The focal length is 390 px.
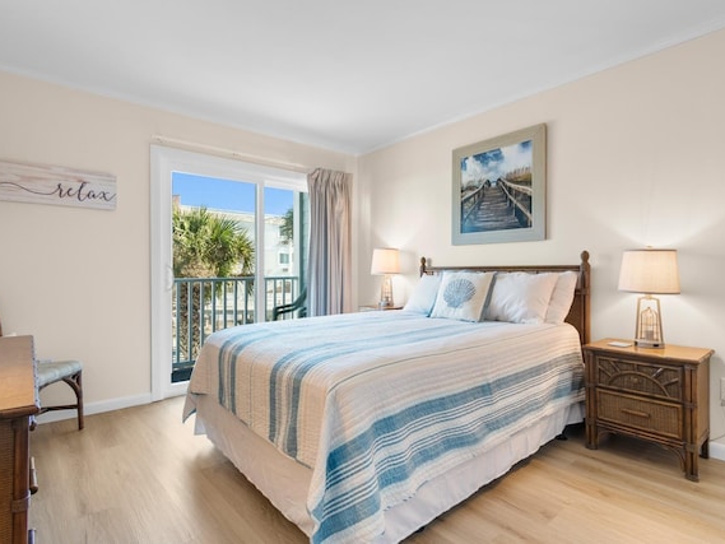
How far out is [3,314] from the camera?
9.20 feet

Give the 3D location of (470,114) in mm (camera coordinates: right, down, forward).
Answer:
(980, -1426, 3529)

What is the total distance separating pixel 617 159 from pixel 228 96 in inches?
118

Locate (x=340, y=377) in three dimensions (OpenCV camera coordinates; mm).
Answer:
(-80, 398, 1490)

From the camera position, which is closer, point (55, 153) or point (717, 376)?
point (717, 376)

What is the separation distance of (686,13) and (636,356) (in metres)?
1.95

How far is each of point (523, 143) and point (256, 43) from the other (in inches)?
82.8

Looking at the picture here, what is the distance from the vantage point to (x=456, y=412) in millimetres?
1758

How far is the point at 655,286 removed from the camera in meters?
2.17

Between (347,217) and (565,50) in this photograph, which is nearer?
(565,50)

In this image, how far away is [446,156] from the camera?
12.4 ft

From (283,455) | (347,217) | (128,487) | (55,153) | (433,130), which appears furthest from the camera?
(347,217)

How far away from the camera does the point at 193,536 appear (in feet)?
5.50

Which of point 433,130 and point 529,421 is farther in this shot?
point 433,130

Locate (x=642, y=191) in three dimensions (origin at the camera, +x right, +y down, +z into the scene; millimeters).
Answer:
(1840, -527, 2529)

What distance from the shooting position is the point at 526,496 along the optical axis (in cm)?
191

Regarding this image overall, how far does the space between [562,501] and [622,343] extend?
1076mm

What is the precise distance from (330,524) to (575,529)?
1.09 m

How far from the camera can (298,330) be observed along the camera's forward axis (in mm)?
2359

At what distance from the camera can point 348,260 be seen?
4664mm

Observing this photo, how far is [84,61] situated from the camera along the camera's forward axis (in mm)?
2765

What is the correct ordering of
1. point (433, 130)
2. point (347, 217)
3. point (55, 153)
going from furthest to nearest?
point (347, 217) > point (433, 130) > point (55, 153)

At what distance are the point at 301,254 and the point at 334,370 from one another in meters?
3.10
